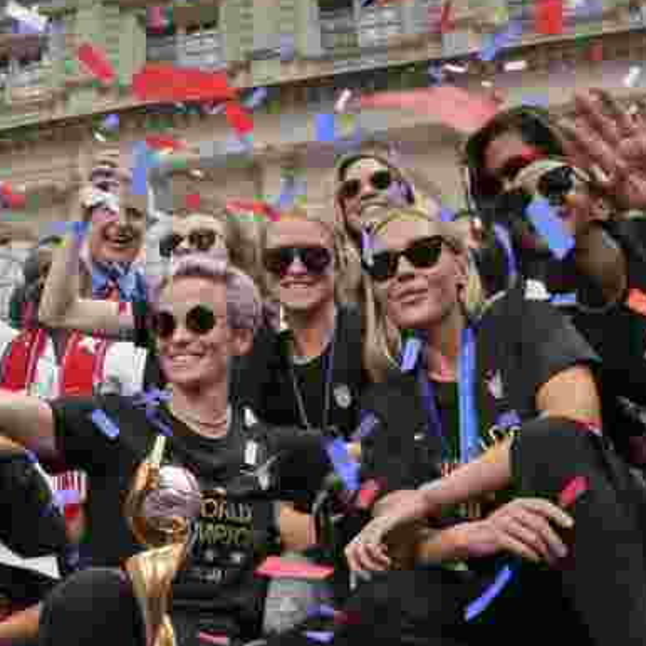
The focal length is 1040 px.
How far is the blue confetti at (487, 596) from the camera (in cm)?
281.8
